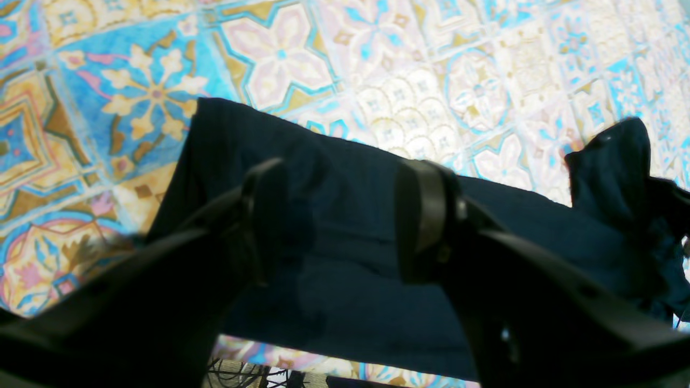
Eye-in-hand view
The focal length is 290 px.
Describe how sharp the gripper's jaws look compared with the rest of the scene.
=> The dark jaws in the foreground are blurry, while the rest of the scene is fairly sharp.
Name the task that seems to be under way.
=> Folding or spreading out clothing
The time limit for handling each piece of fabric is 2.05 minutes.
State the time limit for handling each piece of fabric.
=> The time limit is 2.05 minutes for each piece.
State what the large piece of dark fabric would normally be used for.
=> It looks like a garment, which is normally worn on the body.
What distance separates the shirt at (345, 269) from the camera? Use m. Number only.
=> 0.231
